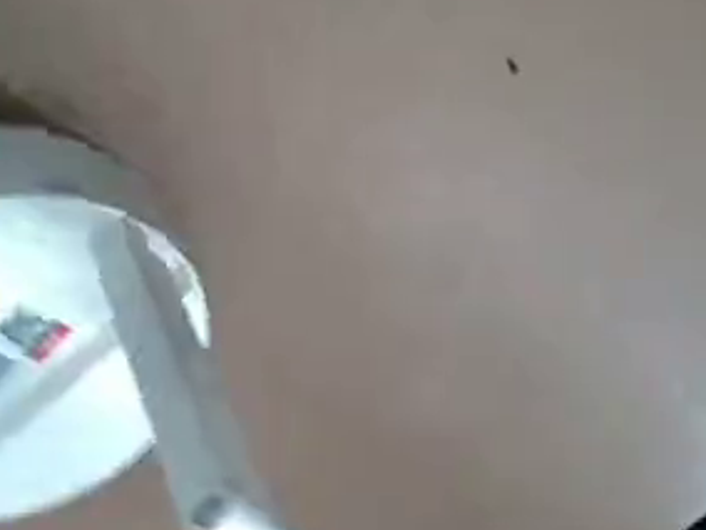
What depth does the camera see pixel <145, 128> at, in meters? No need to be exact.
About 0.28 m
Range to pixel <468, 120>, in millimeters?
About 338 mm
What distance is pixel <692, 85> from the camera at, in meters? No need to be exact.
About 0.39 m
